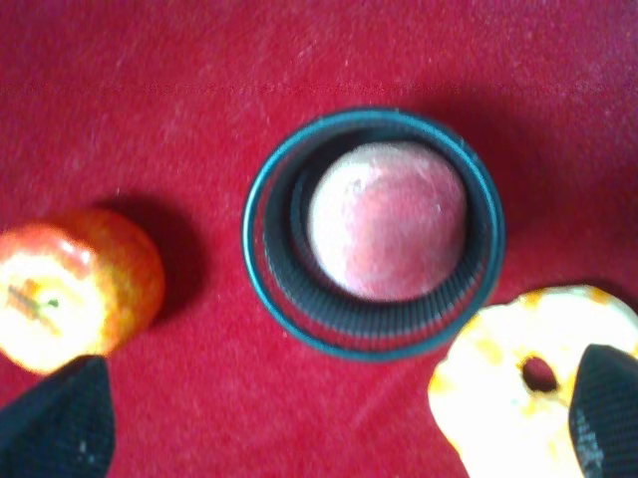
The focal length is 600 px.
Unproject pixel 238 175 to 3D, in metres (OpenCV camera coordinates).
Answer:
(-0.041, -0.031, 0.309)

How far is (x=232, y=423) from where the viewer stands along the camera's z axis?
336 millimetres

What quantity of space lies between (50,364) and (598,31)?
0.29 m

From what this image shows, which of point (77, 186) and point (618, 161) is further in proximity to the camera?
point (77, 186)

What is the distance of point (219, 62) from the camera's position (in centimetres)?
29.9

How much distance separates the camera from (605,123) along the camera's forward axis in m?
0.28

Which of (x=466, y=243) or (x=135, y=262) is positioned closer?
(x=466, y=243)

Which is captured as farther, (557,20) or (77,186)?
(77,186)

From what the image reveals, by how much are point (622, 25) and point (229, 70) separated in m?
0.18

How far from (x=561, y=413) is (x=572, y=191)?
0.10 meters

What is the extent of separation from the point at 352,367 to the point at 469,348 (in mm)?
62

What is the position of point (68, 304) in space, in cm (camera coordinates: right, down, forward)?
(-10.6, 2.9, 25.9)

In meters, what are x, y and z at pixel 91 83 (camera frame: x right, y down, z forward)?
(-0.115, -0.077, 0.309)

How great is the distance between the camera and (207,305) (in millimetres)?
325

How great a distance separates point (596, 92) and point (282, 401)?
0.22 metres

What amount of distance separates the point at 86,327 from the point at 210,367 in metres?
0.09

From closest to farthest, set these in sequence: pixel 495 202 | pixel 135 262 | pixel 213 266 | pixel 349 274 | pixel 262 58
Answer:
1. pixel 495 202
2. pixel 349 274
3. pixel 135 262
4. pixel 262 58
5. pixel 213 266

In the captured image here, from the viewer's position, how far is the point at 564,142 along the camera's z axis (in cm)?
28.8

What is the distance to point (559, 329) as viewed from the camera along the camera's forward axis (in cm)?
28.4

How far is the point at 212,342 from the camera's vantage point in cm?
32.9

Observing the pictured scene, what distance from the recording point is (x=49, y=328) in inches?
10.38

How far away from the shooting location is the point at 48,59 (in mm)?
309

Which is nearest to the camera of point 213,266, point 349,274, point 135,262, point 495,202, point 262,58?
point 495,202
